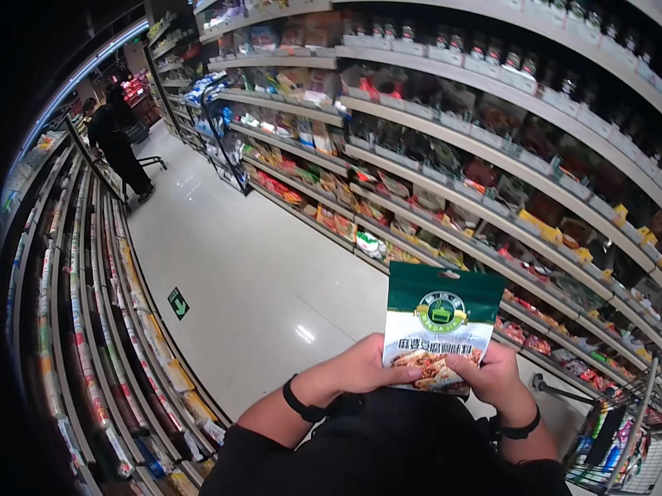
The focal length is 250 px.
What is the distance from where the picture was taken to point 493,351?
23.2cm

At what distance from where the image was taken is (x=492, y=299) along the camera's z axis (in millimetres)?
230

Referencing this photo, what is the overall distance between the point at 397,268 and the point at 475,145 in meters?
0.57

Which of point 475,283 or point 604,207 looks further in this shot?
point 604,207

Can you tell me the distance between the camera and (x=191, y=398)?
1135mm

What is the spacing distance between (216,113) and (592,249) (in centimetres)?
242.3

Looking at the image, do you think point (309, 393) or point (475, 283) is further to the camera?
point (309, 393)

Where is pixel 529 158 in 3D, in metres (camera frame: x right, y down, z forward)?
(0.510, -0.251, 0.490)

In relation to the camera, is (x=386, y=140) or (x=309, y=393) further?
(x=386, y=140)

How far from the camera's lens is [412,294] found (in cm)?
27.1

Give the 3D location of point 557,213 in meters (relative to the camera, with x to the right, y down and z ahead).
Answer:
(0.698, -0.122, 0.555)

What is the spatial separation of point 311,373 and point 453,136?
0.71 meters

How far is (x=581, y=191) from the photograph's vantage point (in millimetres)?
414

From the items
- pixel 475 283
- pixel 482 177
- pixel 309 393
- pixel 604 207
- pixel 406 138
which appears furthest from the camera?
pixel 406 138

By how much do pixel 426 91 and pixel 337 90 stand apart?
43.0cm

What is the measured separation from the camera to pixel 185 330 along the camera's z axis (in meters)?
1.62

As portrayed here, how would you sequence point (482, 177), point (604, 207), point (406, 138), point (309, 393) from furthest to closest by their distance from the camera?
point (406, 138)
point (482, 177)
point (604, 207)
point (309, 393)

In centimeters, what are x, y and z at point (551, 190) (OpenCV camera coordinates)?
(58.8, -17.2, 48.6)

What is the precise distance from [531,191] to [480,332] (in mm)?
614

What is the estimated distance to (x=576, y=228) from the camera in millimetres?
520

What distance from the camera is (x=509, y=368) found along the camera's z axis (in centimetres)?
21.7

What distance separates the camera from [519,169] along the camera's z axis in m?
0.54

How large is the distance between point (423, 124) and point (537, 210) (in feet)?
1.50
